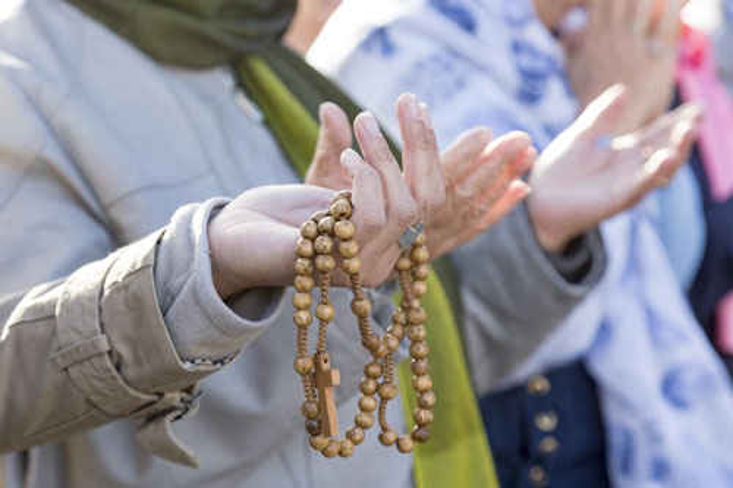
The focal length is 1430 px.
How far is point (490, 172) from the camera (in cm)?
96.0
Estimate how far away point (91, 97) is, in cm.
99.9
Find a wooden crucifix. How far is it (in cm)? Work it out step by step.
Position in the image: (327, 393)
Opposite edges: (323, 353), (330, 435)
Size in pixels = √((330 − 323)² + (435 − 353)²) = 82 px
Real size ≈ 4.7 cm
Distance = focal length × real size / size in pixels = 1430 × 4.7 / 82 = 82.0 cm
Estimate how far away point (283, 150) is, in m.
1.11
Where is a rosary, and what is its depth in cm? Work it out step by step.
Position in the image: (373, 343)
Opposite edges: (343, 191), (381, 443)
Size in pixels = √((381 − 343)² + (443 − 191)²) = 255 px
Real size ≈ 14.7 cm
Distance = focal length × real size / size in pixels = 1430 × 14.7 / 255 = 82.4 cm
